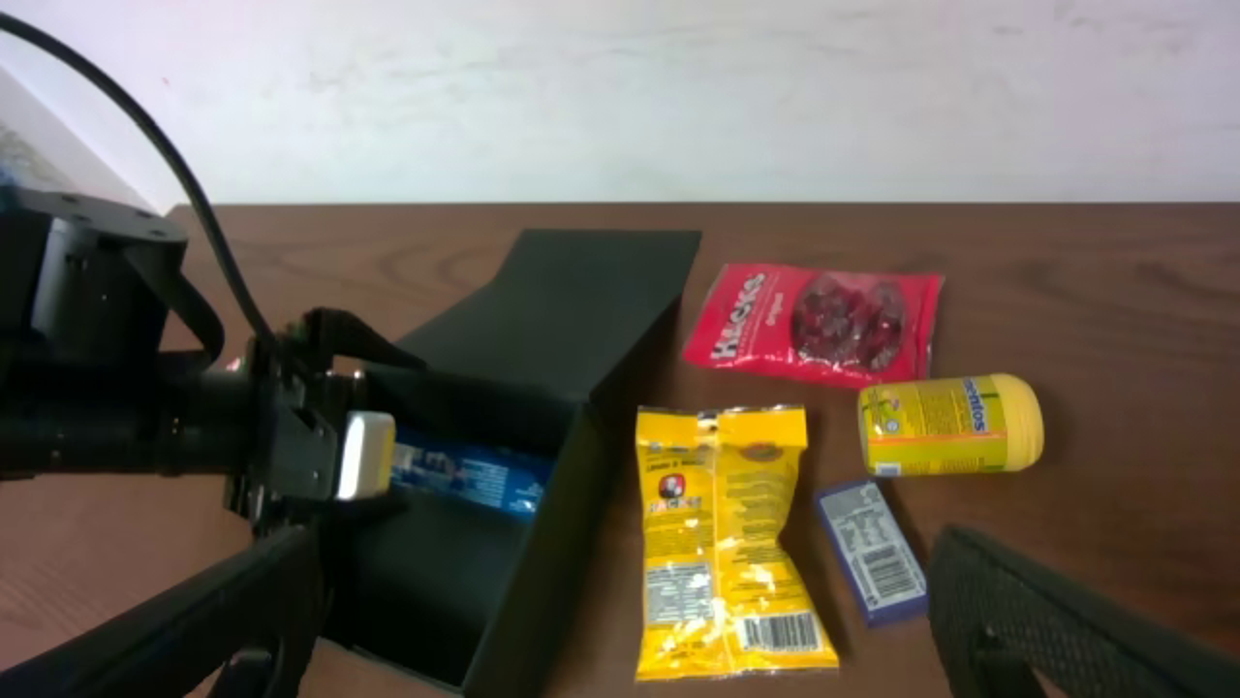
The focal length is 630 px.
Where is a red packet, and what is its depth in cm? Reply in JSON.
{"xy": [834, 328], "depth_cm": 44.2}
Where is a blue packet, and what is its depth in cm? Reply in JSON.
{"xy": [496, 477], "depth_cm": 43.7}
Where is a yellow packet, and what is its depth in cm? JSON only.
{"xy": [733, 623], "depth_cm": 34.4}
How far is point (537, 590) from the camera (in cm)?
36.4
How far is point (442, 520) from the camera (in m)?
0.472
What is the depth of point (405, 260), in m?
0.702
